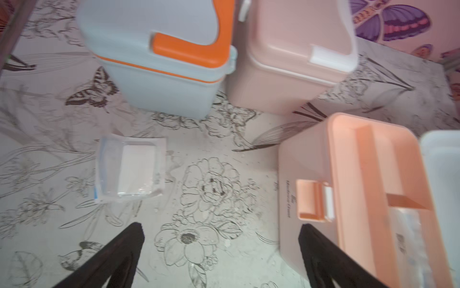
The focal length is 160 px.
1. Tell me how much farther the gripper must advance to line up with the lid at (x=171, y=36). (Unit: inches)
I'd say 5in.
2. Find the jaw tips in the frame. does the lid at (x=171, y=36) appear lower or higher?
In the frame, the lid at (x=171, y=36) appears higher than the jaw tips.
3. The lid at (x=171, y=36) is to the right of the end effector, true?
no
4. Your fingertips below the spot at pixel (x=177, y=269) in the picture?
No.
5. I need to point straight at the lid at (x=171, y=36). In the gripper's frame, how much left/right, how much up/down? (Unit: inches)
You'd move 2in left and 4in up.
